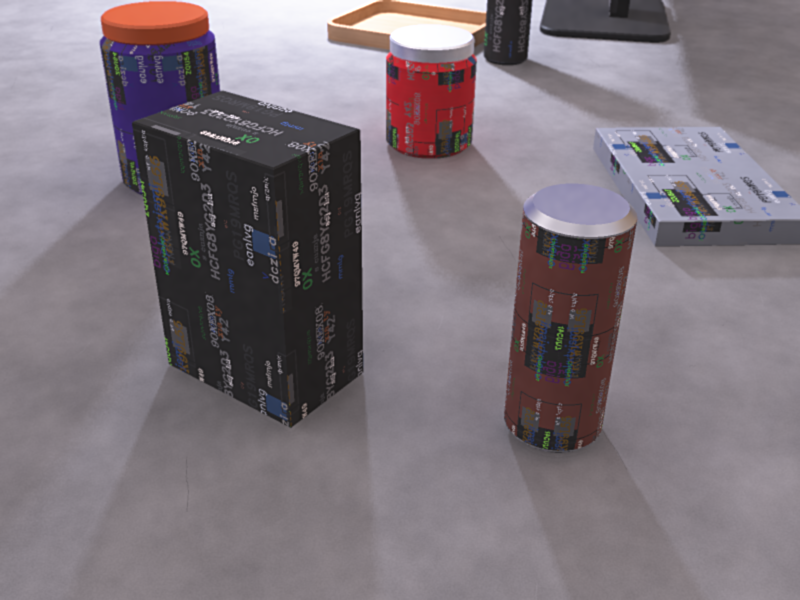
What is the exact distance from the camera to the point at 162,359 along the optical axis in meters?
0.534

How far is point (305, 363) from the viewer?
472 mm

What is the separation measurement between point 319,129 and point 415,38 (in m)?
0.364

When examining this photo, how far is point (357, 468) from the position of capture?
0.455 metres

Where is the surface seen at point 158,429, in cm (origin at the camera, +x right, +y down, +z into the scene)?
(-13.1, 7.0, 47.9)

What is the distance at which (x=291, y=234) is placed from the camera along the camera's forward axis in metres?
0.427

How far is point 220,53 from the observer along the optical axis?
3.539ft

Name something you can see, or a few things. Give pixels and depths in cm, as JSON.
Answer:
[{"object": "jar", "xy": [430, 91], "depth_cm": 76.6}, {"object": "can", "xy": [567, 314], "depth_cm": 41.7}]

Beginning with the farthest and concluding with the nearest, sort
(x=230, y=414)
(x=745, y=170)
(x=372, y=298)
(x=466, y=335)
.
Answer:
(x=745, y=170), (x=372, y=298), (x=466, y=335), (x=230, y=414)

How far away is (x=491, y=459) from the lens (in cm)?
46.2

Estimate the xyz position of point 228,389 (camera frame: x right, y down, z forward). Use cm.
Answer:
(-9.7, 5.1, 50.1)

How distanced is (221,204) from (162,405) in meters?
0.131

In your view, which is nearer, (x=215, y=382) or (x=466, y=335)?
(x=215, y=382)

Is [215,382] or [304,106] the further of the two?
[304,106]

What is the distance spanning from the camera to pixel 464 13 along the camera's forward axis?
3.934ft

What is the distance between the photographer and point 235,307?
1.521 ft

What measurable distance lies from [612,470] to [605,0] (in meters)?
1.010

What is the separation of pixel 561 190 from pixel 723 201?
30.9 cm
